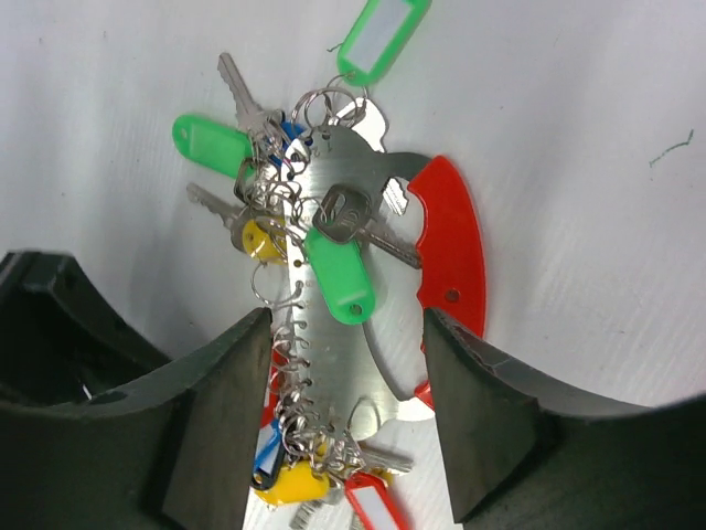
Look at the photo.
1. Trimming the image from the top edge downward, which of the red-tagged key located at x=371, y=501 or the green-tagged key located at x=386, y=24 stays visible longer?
the red-tagged key
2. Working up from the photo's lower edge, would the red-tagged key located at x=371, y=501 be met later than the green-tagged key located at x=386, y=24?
no
